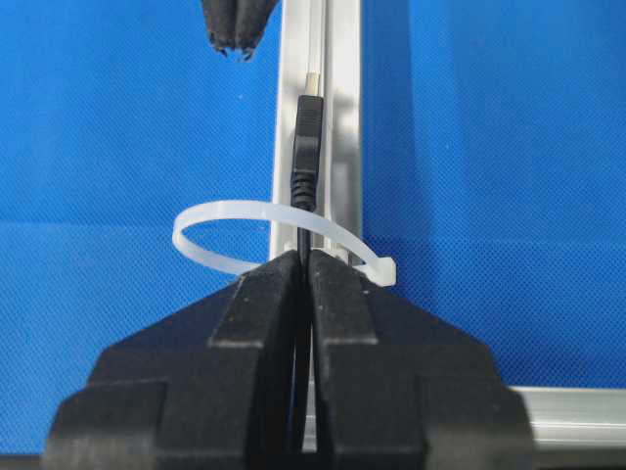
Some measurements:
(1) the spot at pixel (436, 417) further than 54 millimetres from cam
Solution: Yes
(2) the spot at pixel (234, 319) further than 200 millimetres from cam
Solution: No
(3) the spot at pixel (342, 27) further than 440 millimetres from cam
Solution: No
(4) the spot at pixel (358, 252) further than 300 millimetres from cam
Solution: No
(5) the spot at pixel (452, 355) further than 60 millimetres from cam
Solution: Yes
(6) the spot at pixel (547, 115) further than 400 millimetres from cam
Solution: No
